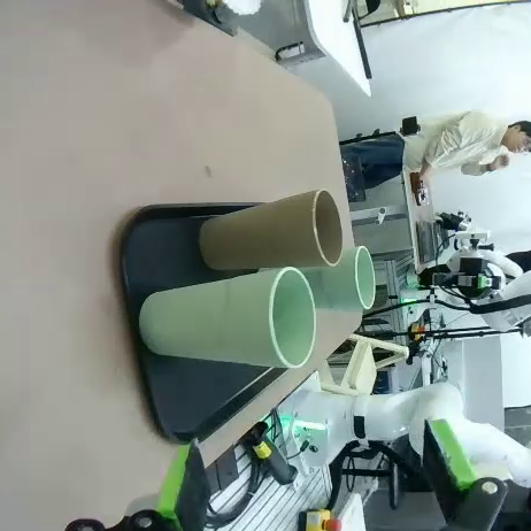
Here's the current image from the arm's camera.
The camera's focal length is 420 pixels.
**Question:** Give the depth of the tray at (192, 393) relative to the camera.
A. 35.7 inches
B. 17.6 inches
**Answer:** B. 17.6 inches

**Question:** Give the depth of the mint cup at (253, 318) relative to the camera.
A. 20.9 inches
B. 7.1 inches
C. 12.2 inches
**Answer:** C. 12.2 inches

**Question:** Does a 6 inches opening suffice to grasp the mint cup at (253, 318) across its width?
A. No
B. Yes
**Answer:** B. Yes

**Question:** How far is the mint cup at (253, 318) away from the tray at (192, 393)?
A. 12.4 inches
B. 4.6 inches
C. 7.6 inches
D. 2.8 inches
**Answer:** C. 7.6 inches

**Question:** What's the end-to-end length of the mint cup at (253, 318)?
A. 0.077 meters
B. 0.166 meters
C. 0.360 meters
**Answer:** B. 0.166 meters

